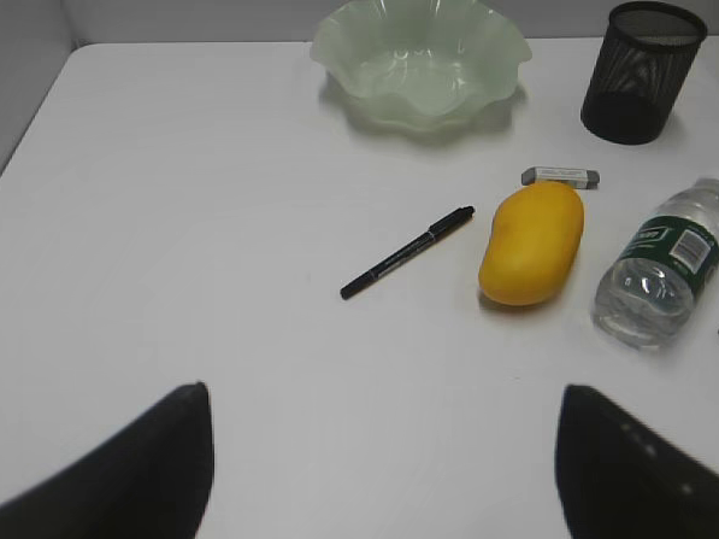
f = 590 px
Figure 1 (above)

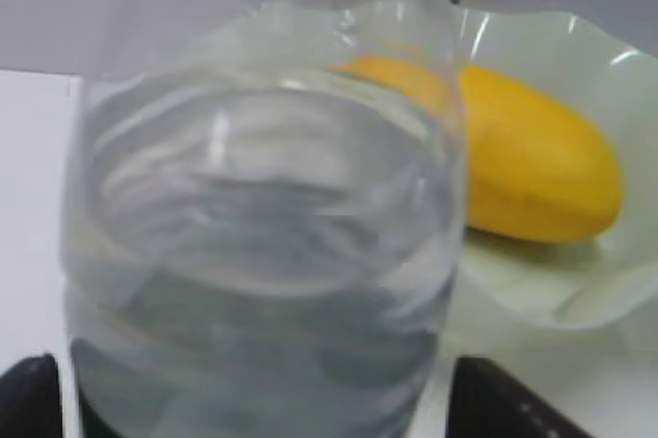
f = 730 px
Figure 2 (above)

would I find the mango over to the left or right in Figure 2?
right
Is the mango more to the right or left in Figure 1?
right
